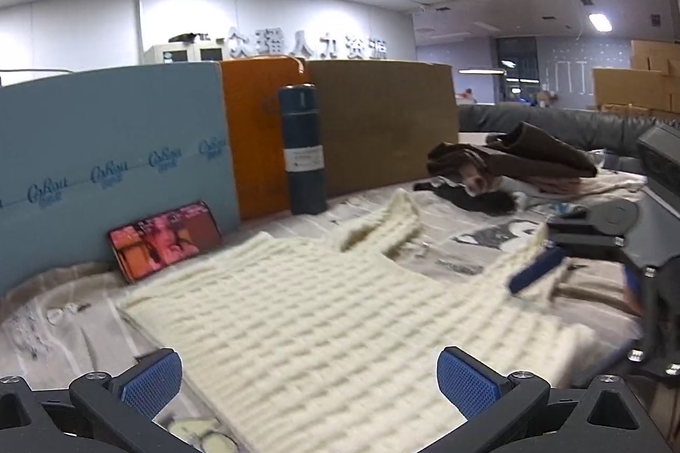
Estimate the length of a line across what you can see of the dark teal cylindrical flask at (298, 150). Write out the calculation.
Actual size ≈ 6.0 cm
Edge pixels: (284, 152), (321, 148)
Apparent size = √((321 − 284)² + (152 − 148)²) = 37 px
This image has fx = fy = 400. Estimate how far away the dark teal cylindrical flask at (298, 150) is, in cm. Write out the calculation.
Depth = focal length × actual size / apparent size = 400 × 6.0 / 37 = 64.9 cm
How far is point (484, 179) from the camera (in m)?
0.558
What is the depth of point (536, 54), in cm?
502.2
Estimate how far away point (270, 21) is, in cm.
375.7
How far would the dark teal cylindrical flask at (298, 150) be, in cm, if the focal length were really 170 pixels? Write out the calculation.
Depth = focal length × actual size / apparent size = 170 × 6.0 / 37 = 27.6 cm
